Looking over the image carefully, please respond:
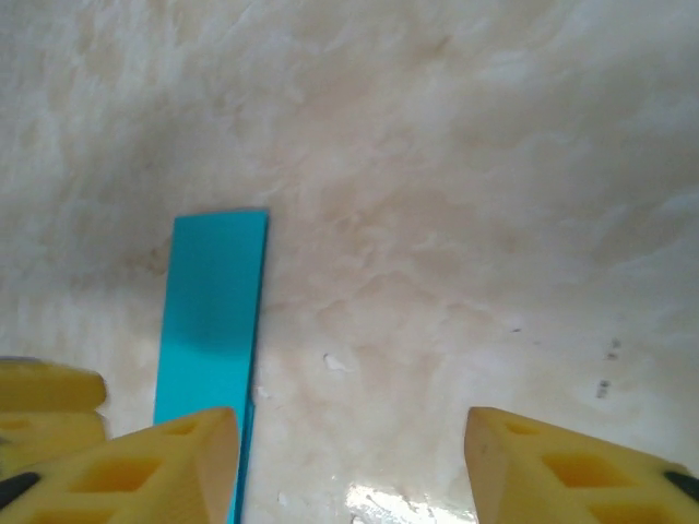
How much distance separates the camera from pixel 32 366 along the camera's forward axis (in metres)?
0.200

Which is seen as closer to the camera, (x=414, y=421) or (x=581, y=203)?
(x=581, y=203)

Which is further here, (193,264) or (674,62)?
(193,264)

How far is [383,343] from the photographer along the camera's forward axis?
0.194 metres

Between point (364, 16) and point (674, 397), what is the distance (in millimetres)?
210

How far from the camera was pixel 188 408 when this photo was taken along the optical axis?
0.271 m

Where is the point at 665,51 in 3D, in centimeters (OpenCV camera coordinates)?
(10.5, -7.1, 14.1)

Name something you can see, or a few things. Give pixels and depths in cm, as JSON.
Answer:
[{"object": "sheet", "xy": [213, 311], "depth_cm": 26.5}]

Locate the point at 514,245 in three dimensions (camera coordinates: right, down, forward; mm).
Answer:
(63, -8, 164)

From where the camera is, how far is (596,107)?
0.498 ft

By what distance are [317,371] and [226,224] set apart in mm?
110

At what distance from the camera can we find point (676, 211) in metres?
0.136

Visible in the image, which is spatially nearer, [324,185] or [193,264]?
[324,185]

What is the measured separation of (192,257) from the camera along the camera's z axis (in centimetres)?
28.2

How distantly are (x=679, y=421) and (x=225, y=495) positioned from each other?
0.135 meters

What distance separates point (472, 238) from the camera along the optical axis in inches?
6.86

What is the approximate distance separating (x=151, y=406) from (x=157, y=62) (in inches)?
10.19

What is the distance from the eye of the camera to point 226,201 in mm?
267
